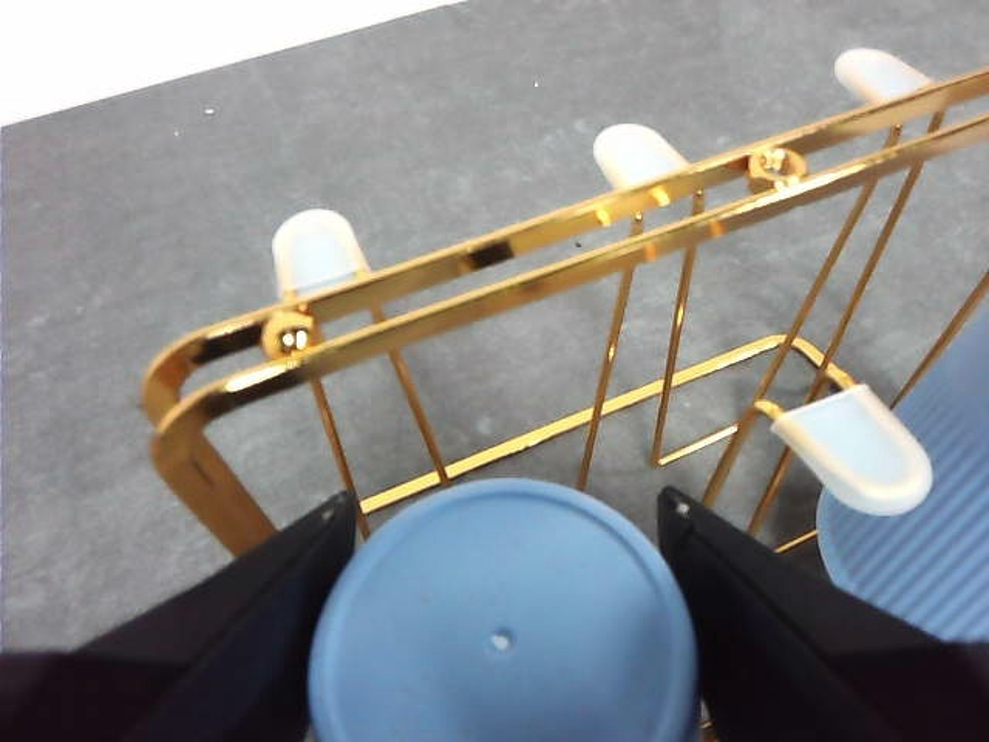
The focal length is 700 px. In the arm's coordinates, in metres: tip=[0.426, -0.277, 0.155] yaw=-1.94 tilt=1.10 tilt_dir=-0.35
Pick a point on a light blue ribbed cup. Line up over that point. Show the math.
Light blue ribbed cup: pixel (506, 611)
Going straight down, the gripper lands at: (523, 732)
Offset right in the image ≈ 0.000 m
Offset up in the image ≈ -0.029 m, after correcting for the viewing angle (in raw pixels, the point is above the landing spot)
Image right, in the arm's axes = (cos(yaw), sin(yaw)) = (cos(-1.94), sin(-1.94)) = (-0.361, -0.933)
Image up, in the arm's axes = (-sin(yaw), cos(yaw)) = (0.933, -0.361)
Move = offset right × image right + offset up × image up = 0.000 × (-0.361, -0.933) + (-0.029) × (0.933, -0.361) = (-0.027, 0.010) m
Target = tip + move = (0.426, -0.277) + (-0.027, 0.010) = (0.399, -0.267) m
Distance to move = √((-0.027)² + 0.010²) = 0.029 m
Lined up to begin with (within 0.02 m)? 0.029 ≥ 0.02, so no
